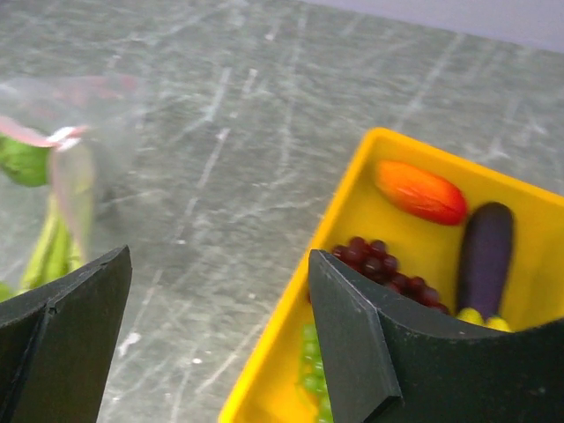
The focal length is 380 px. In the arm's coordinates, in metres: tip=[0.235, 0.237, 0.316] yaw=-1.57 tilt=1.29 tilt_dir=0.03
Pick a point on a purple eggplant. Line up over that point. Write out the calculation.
Purple eggplant: pixel (485, 259)
Where the gripper would land: (264, 336)
Error right in the picture ≈ 0.237 m
Error up in the picture ≈ 0.070 m
Picture right, in the arm's axes = (cos(yaw), sin(yaw)) = (cos(-1.57), sin(-1.57)) = (0.001, -1.000)
Picture up, in the arm's axes = (-sin(yaw), cos(yaw)) = (1.000, 0.001)
Move = error right * picture right + error up * picture up = 0.237 * (0.001, -1.000) + 0.070 * (1.000, 0.001) = (0.070, -0.237) m
New position = tip + move = (0.235, 0.237) + (0.070, -0.237) = (0.305, 0.000) m
Length of the move = sqrt(0.070^2 + (-0.237)^2) = 0.247 m
Already lined up (within 0.02 m)? 0.247 >= 0.02, so no
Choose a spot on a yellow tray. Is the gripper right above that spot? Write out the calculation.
Yellow tray: pixel (555, 222)
Where the gripper would land: (264, 336)
Error right in the picture ≈ 0.323 m
Error up in the picture ≈ 0.111 m
Picture right, in the arm's axes = (cos(yaw), sin(yaw)) = (cos(-1.57), sin(-1.57)) = (0.001, -1.000)
Picture up, in the arm's axes = (-sin(yaw), cos(yaw)) = (1.000, 0.001)
Move = error right * picture right + error up * picture up = 0.323 * (0.001, -1.000) + 0.111 * (1.000, 0.001) = (0.111, -0.323) m
New position = tip + move = (0.235, 0.237) + (0.111, -0.323) = (0.346, -0.086) m
Length of the move = sqrt(0.111^2 + (-0.323)^2) = 0.342 m
Lined up (within 0.02 m)? 0.342 >= 0.02, so no
